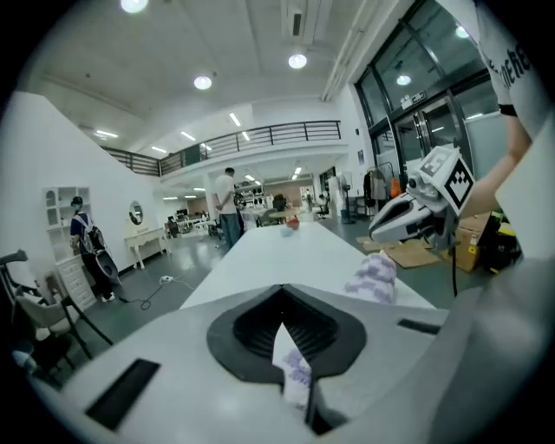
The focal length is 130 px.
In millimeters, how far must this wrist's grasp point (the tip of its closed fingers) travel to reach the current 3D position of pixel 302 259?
417

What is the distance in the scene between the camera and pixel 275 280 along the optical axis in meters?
0.389

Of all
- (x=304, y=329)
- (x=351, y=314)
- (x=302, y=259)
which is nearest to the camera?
(x=351, y=314)

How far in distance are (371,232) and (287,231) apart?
2.246 ft

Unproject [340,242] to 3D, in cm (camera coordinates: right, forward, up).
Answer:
(31.2, 62.5, -10.5)

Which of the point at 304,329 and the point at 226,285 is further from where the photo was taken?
the point at 226,285

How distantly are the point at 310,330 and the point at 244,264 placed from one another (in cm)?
48.8

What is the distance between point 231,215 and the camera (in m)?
2.837

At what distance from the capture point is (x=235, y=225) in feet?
9.614

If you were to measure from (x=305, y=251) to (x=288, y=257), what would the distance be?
91 mm

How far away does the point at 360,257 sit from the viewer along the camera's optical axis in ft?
1.484

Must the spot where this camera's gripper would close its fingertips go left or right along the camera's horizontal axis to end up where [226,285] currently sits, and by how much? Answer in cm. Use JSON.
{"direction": "left", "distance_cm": 17.4}

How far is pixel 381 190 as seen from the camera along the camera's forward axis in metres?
3.356

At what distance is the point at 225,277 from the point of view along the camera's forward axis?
42.9 cm

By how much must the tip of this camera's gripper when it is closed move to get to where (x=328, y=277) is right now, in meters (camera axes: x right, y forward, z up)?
(0.142, 0.257, -0.117)

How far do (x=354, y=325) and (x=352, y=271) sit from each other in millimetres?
398

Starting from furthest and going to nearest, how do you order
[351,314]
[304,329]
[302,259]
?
[302,259] → [304,329] → [351,314]

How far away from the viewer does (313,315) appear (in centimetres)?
6.7

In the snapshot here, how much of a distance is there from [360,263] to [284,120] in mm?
5814

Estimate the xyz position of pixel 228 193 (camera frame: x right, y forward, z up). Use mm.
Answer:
(-1066, 2651, 595)

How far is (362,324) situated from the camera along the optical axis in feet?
0.153

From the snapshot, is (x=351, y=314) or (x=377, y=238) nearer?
(x=351, y=314)

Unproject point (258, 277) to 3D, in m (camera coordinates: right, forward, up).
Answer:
(-0.066, 0.413, -0.187)

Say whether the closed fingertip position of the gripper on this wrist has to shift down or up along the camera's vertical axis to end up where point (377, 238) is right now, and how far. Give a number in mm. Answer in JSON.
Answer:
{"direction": "up", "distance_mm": 27}

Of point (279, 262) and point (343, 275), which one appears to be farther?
point (279, 262)

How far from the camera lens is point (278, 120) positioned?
4436 mm

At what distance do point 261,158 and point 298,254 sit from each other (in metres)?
5.259
